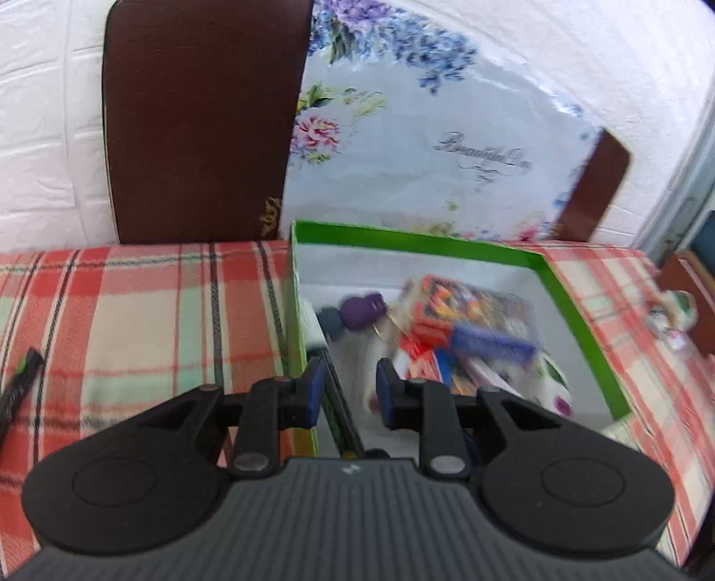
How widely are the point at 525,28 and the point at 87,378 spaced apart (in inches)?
20.22

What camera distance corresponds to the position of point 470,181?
1.167 ft

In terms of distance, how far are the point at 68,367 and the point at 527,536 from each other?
264mm

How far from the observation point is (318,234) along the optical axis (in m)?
0.25

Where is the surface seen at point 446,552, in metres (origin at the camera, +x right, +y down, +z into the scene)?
(0.015, 0.040, 0.037)

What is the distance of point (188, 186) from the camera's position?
0.26m

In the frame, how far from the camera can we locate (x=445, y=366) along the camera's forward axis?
200 mm

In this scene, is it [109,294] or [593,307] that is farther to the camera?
[593,307]

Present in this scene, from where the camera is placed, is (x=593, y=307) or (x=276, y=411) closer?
(x=276, y=411)

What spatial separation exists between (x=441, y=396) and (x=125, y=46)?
0.948 ft

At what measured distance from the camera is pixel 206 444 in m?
0.07

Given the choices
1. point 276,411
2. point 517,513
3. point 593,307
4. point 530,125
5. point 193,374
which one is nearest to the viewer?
point 517,513

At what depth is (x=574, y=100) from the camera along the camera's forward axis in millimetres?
323

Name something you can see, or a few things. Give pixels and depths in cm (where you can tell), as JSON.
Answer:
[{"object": "floral sheet", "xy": [424, 147], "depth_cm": 30.4}, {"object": "green box", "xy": [415, 239], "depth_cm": 27.0}, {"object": "white cap", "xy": [310, 326]}]

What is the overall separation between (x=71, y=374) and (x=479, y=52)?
435 mm

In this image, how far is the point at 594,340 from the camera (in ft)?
0.80

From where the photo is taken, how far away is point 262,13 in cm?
17.5

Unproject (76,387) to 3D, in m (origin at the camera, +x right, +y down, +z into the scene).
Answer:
(-0.185, 0.067, 0.163)
